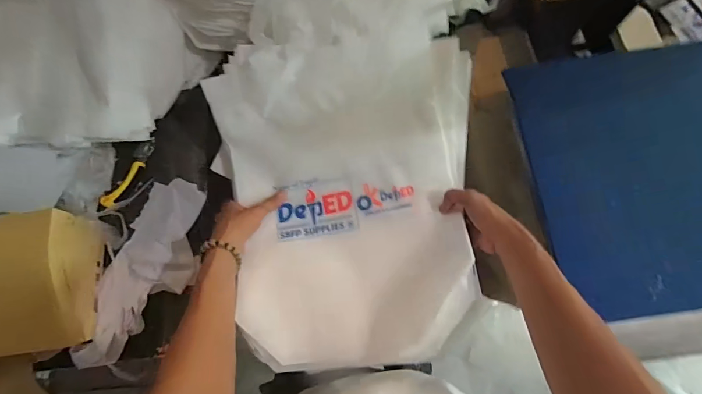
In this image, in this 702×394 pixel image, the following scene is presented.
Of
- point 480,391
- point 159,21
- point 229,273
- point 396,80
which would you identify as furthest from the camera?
point 480,391

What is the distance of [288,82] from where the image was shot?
53.0cm

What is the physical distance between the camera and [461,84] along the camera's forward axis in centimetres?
52.4

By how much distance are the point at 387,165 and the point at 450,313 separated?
23.0 centimetres

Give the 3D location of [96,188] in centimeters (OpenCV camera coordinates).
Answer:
(-46.3, -1.6, 64.3)

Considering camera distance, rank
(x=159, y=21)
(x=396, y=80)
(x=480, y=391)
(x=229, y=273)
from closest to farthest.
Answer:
(x=229, y=273), (x=396, y=80), (x=159, y=21), (x=480, y=391)

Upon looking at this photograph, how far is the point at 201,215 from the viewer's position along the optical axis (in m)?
0.63

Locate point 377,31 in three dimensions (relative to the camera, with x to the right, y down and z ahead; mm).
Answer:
(38, -239, 514)

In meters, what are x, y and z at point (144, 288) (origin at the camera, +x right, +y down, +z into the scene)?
(-0.342, 0.152, 0.588)

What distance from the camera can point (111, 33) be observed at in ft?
1.85

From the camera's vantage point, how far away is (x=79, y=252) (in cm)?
55.3

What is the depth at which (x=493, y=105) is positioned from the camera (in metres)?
0.60

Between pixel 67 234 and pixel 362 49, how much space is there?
521mm

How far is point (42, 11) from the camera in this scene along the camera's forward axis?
1.815ft

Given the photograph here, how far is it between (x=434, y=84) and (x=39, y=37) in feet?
2.04

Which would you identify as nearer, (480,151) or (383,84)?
(383,84)

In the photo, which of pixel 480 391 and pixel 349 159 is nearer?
pixel 349 159

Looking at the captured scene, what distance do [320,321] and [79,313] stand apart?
1.228 feet

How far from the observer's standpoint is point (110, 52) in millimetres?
562

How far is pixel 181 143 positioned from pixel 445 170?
0.48 metres

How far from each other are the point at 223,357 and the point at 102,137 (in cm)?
40.7

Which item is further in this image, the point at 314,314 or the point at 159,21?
the point at 159,21

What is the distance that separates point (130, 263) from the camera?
23.85 inches
